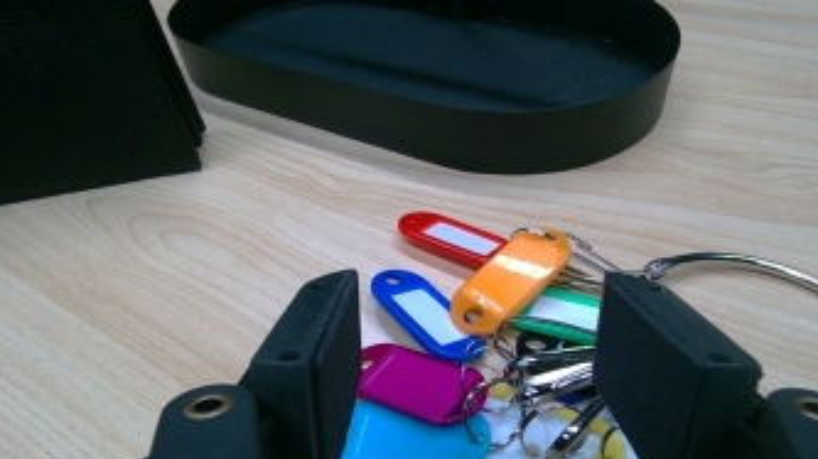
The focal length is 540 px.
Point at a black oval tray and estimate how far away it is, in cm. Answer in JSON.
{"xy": [514, 87], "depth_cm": 28.1}
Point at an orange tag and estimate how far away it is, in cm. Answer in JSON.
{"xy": [529, 261], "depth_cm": 17.4}
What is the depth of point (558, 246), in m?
0.176
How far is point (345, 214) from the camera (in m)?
0.218
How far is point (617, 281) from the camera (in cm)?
9.5
